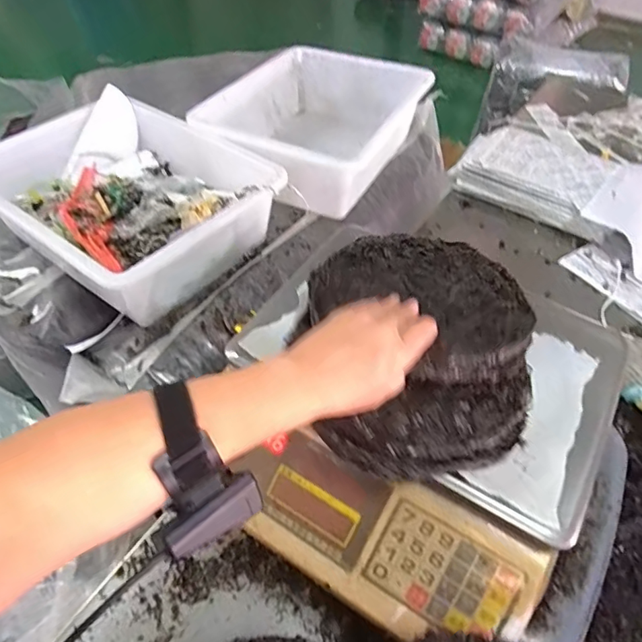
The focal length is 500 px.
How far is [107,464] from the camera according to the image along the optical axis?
270mm

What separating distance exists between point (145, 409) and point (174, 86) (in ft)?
4.89

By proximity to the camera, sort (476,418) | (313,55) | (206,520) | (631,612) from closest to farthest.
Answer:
(206,520) → (476,418) → (631,612) → (313,55)

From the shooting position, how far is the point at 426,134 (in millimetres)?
947

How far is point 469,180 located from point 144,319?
78.2 centimetres

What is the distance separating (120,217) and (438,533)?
0.55 m

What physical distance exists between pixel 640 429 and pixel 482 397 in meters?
0.47

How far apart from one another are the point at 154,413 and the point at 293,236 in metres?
0.46

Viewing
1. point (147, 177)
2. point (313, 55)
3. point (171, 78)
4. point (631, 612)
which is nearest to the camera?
point (631, 612)

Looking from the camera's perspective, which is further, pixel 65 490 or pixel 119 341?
pixel 119 341

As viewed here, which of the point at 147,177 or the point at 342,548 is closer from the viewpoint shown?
the point at 342,548

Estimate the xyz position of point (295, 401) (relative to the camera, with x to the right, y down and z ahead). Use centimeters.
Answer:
(-1.7, 5.4, 33.3)

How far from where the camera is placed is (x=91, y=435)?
279 millimetres

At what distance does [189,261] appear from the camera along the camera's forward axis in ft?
1.89

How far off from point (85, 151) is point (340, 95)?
470 mm

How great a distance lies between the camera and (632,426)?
2.368 ft

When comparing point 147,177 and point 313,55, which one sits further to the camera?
point 313,55

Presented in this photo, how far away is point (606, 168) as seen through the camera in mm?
1084

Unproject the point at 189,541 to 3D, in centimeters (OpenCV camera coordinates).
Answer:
(-8.1, 13.6, 30.8)

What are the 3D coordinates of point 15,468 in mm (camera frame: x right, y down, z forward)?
(-157, 75, 255)

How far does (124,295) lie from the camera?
0.53 meters

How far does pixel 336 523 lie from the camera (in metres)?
0.43

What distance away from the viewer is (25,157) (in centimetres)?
70.7
